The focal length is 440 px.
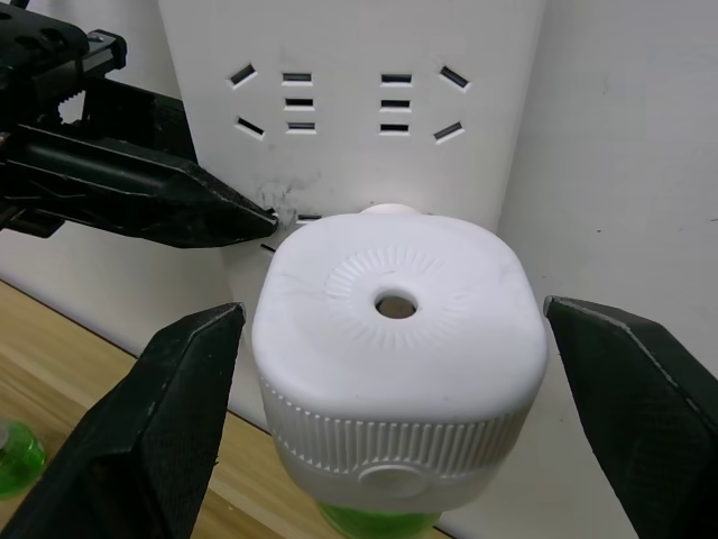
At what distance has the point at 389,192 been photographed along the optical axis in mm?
135

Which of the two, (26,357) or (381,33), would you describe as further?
(26,357)

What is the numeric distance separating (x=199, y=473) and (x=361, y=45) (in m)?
0.101

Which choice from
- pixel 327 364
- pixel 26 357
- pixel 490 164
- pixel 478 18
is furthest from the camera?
pixel 26 357

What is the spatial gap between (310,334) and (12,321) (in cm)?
49.5

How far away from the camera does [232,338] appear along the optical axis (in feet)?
0.299

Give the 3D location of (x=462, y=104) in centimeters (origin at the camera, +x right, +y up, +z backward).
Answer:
(2.8, 4.3, -11.5)

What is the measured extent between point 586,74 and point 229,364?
0.136m

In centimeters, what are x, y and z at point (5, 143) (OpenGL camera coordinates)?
(-10.1, 3.5, -12.3)

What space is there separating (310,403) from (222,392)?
0.068 ft

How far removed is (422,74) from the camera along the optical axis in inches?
4.41

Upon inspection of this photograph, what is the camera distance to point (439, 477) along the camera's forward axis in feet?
0.267

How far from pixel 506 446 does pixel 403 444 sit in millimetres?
23

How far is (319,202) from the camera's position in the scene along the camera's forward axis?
0.140 meters

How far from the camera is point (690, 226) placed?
0.150 metres

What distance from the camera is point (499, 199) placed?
133mm

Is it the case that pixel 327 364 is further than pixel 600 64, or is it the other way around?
pixel 600 64

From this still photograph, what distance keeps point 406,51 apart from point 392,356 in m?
0.076

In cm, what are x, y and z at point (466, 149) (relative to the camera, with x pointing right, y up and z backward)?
(3.0, 3.3, -12.3)

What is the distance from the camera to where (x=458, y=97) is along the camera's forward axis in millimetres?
114

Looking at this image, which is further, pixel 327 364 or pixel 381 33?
pixel 381 33

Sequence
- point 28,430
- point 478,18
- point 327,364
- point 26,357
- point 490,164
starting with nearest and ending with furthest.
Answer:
point 327,364 < point 478,18 < point 490,164 < point 28,430 < point 26,357

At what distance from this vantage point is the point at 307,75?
4.62 inches
